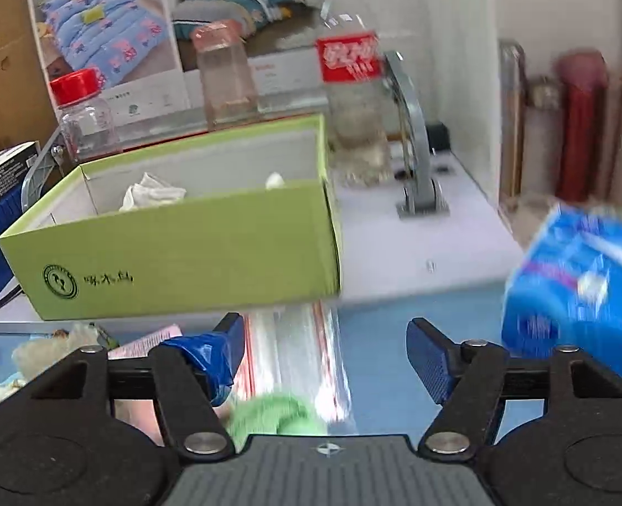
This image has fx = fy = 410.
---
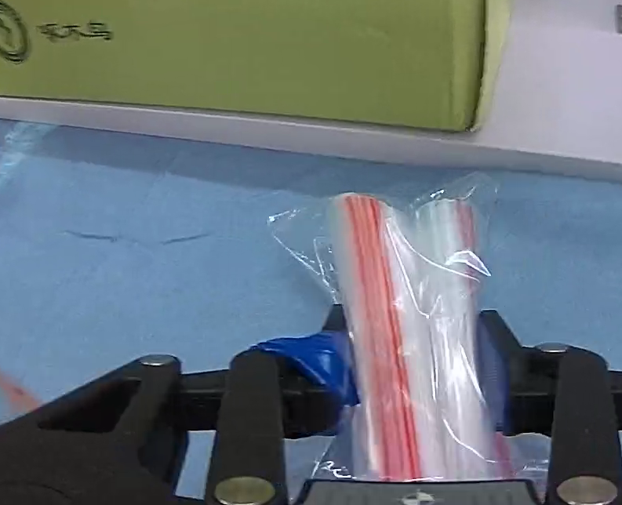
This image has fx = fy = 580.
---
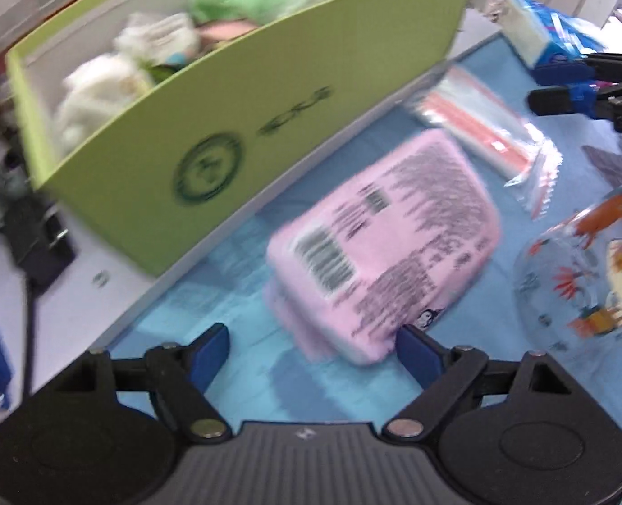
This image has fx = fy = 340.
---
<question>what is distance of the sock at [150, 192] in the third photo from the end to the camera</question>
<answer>40.1 cm</answer>
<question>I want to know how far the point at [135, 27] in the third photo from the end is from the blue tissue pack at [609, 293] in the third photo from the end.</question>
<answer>56.2 cm</answer>
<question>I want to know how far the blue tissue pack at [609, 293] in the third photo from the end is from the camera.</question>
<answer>18.2 cm</answer>
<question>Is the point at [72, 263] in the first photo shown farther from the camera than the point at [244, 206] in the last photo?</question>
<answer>yes</answer>
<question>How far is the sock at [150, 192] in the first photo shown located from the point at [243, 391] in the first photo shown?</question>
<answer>24.9 cm</answer>
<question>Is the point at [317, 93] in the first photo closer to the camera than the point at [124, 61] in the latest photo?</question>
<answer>no</answer>
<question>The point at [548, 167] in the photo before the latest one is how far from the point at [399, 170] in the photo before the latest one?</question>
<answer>5.5 cm</answer>
